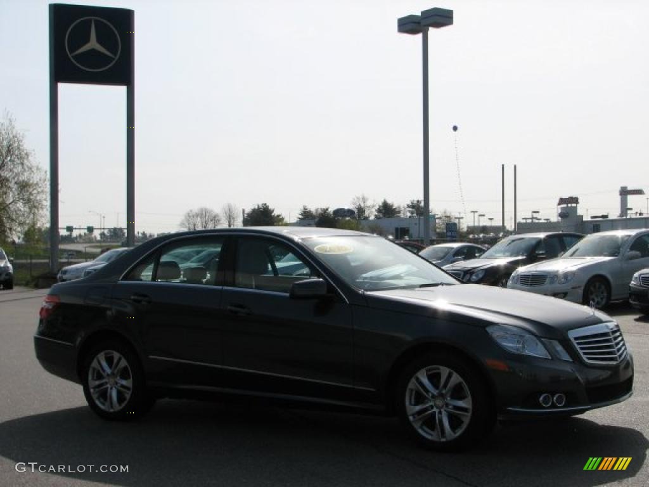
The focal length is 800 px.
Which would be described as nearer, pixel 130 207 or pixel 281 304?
pixel 281 304

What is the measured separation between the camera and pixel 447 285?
6.49 m

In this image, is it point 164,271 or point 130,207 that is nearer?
point 164,271

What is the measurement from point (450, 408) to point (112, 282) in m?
3.24

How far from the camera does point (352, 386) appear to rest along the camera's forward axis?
567 cm

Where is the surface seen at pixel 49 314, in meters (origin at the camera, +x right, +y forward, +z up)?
(-2.51, 7.31, -0.65)

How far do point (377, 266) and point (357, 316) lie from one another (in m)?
0.71

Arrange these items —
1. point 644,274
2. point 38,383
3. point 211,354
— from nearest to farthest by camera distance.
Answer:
point 211,354
point 38,383
point 644,274

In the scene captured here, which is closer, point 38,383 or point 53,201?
point 38,383

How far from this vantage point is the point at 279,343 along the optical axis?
595 centimetres

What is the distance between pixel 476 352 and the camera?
522 centimetres

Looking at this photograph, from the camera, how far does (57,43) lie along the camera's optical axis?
107ft

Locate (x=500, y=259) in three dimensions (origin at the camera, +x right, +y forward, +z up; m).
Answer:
(3.96, 17.98, -0.35)

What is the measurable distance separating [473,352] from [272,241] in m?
1.94

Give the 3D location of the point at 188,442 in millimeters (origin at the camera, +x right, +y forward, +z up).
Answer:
(-1030, 6055, -1505)

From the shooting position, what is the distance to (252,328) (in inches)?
240

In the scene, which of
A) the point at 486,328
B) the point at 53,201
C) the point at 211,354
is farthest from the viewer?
the point at 53,201

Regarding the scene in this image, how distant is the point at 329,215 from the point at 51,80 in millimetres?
26309

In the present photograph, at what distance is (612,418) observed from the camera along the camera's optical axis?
6348 mm

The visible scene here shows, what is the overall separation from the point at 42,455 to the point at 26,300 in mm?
19429

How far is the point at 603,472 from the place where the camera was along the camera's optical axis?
4988mm

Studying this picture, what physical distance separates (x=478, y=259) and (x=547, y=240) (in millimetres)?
1634

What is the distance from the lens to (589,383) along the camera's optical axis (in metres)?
5.28
